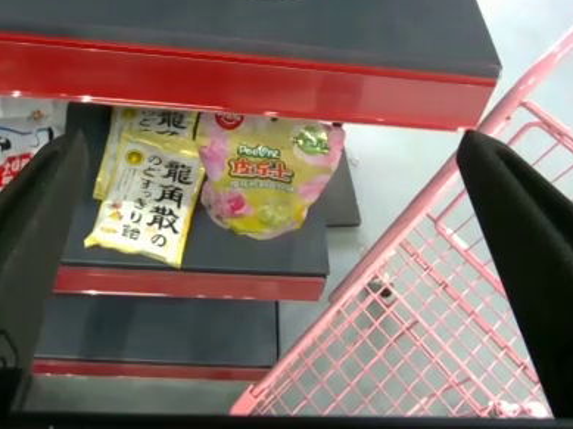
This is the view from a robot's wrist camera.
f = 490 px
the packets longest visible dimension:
0.171 meters
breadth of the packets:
0.120 meters
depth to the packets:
0.677 meters
